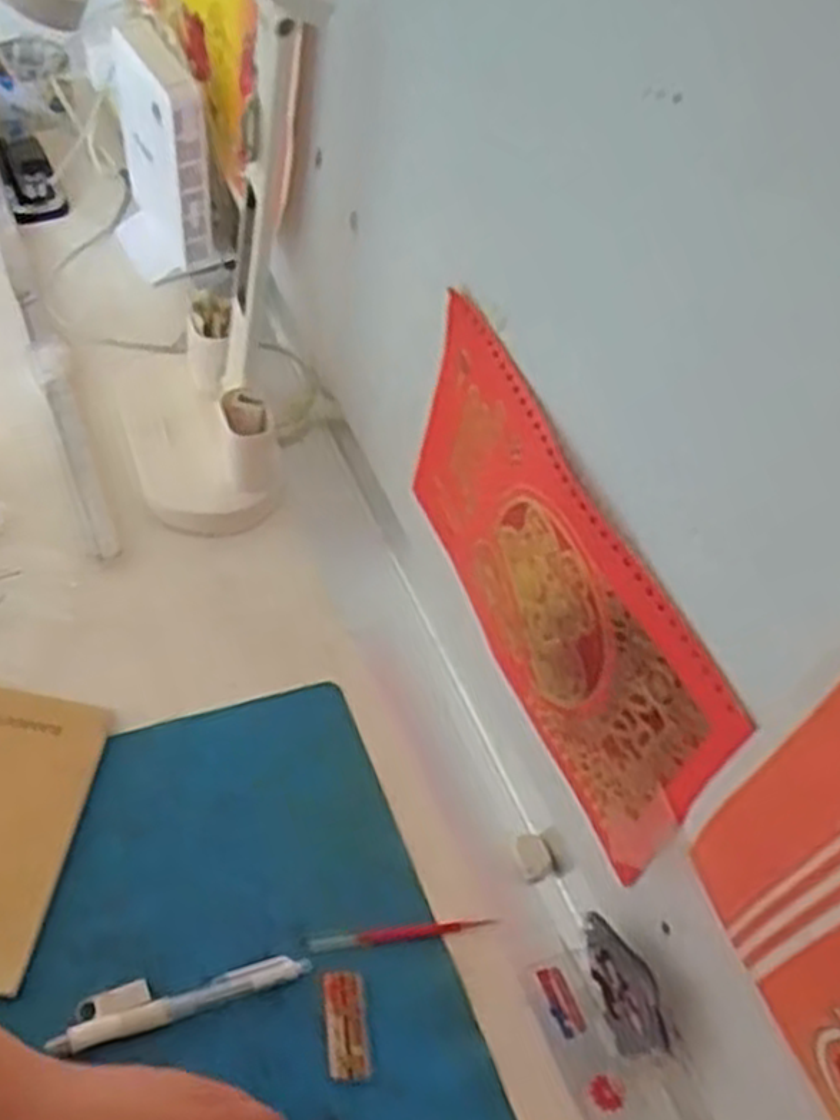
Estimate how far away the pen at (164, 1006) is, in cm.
55.6
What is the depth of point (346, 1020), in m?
0.548
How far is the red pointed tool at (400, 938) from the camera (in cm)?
57.9
